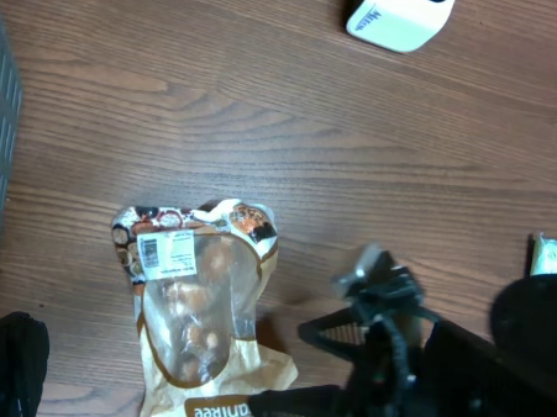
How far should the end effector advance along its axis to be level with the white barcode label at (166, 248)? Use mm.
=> 215 millimetres or so.
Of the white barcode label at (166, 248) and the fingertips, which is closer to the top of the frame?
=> The white barcode label at (166, 248) is closer to the top edge than the fingertips.
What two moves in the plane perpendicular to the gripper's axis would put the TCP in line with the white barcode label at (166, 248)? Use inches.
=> Move the gripper 2 inches to the left and 5 inches down.
